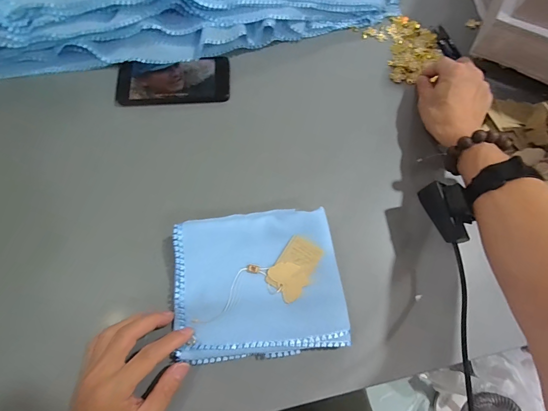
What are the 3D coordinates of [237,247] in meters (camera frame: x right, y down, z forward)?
(-0.042, 0.049, 0.355)

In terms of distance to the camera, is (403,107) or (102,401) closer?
(102,401)

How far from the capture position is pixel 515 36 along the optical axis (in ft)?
1.294

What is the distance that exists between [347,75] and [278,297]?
0.360 m

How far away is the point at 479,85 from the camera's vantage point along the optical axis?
37.7 centimetres

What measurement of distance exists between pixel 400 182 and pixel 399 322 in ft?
0.585

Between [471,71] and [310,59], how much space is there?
22.9cm

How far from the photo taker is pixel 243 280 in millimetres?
344

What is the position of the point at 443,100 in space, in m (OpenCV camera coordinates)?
(0.211, -0.130, 0.379)

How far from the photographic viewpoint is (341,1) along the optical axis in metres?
0.475

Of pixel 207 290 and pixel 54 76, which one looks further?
pixel 54 76

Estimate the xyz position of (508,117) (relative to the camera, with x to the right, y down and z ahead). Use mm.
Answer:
(331, -124, 430)

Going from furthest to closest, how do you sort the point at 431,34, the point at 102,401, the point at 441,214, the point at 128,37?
the point at 431,34 → the point at 128,37 → the point at 441,214 → the point at 102,401

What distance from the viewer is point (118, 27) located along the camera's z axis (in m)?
0.434

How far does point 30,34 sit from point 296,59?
0.381 metres

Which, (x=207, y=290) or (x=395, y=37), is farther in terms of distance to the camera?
(x=395, y=37)

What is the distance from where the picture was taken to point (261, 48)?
49.0cm

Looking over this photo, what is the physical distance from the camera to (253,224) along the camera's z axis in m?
0.362

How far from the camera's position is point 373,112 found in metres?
0.457

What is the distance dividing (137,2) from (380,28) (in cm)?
37.3

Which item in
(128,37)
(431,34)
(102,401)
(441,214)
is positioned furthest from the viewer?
(431,34)

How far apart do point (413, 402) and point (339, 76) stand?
957mm

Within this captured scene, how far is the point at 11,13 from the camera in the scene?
0.412 meters
